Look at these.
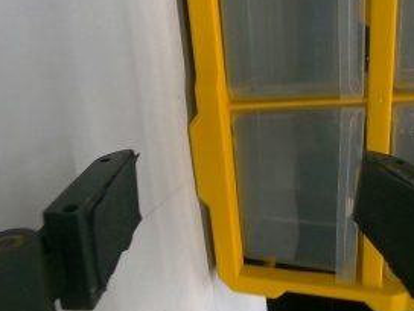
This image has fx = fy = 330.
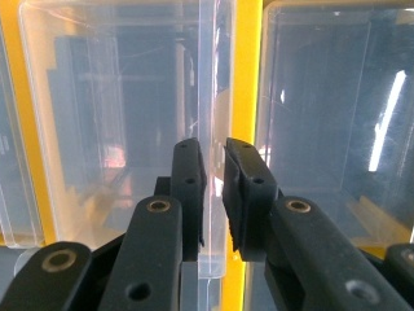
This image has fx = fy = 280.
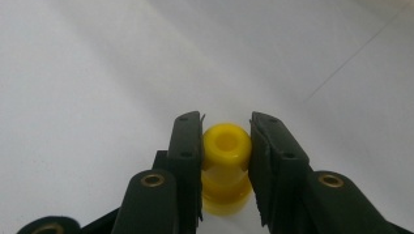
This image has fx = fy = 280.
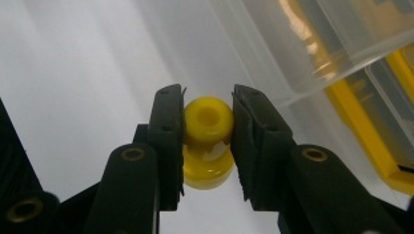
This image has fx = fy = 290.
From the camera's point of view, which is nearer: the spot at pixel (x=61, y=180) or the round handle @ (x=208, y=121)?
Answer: the round handle @ (x=208, y=121)
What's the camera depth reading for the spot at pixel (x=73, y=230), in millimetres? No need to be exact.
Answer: about 61 mm
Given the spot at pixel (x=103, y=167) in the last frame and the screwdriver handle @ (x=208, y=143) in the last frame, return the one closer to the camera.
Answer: the screwdriver handle @ (x=208, y=143) in the last frame
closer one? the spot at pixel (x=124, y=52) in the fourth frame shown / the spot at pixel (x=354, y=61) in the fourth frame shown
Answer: the spot at pixel (x=354, y=61) in the fourth frame shown
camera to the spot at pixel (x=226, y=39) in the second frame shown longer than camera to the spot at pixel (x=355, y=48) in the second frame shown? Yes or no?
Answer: no
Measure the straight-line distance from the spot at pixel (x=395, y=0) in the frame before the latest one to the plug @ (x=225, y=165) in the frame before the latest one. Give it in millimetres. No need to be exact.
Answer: about 180 mm
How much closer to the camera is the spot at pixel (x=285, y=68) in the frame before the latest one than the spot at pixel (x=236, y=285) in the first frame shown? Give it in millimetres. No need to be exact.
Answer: 69 mm
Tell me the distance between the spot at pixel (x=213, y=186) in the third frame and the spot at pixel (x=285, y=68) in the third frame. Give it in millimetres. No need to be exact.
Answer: about 96 mm
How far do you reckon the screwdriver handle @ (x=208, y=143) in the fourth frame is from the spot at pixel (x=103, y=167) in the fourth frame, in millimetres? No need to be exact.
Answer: about 263 mm
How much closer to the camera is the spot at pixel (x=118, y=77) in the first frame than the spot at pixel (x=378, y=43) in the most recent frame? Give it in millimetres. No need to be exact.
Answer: 65 mm
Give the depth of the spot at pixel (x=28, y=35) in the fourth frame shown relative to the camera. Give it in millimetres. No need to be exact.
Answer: about 326 mm
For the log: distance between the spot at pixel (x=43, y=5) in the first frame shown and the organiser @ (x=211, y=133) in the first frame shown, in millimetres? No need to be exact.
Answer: about 117 mm
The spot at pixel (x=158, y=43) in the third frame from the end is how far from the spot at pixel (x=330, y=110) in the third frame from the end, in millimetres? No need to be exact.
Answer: about 125 mm
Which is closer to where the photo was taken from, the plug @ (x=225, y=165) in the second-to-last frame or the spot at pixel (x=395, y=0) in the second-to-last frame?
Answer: the plug @ (x=225, y=165) in the second-to-last frame
